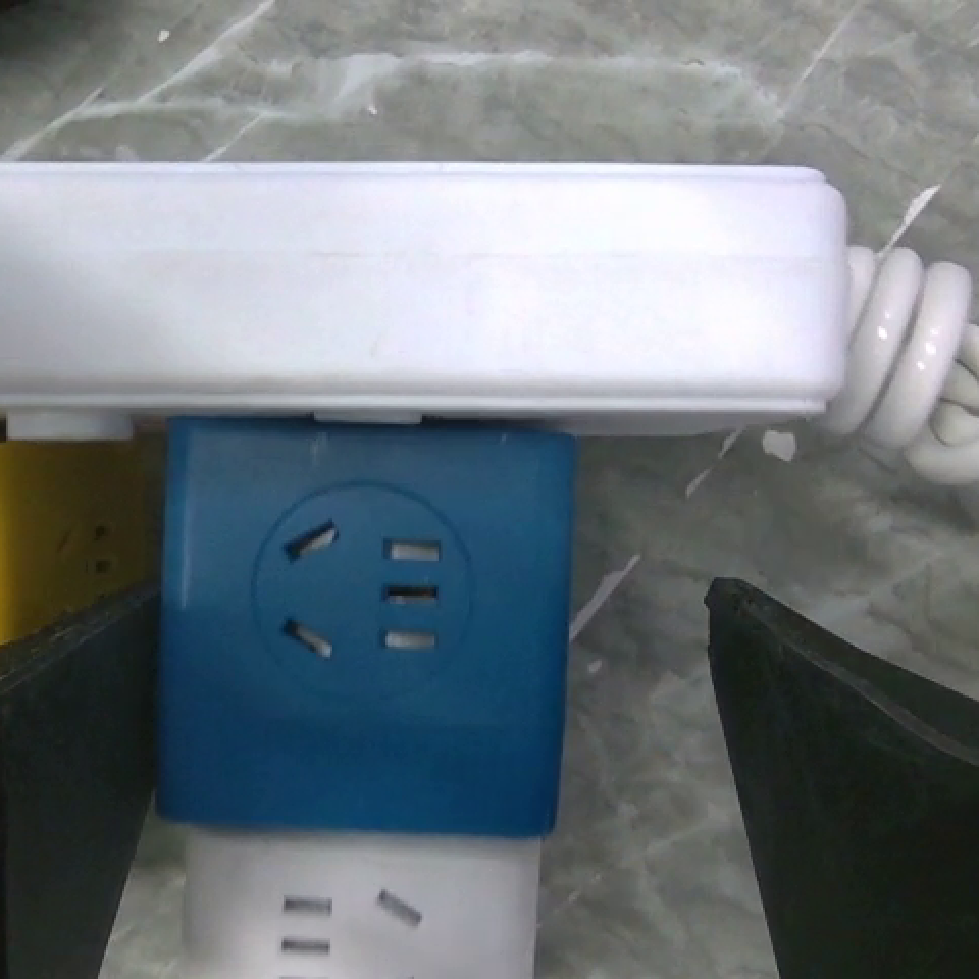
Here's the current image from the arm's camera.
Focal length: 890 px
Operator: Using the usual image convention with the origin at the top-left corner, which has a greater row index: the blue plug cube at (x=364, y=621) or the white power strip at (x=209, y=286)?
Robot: The blue plug cube
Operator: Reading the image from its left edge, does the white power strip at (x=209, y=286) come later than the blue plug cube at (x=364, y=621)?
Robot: No
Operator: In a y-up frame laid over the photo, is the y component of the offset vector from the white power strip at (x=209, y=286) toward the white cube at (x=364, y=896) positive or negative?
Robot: Negative
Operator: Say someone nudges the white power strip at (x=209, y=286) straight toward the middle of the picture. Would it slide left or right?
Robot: Right
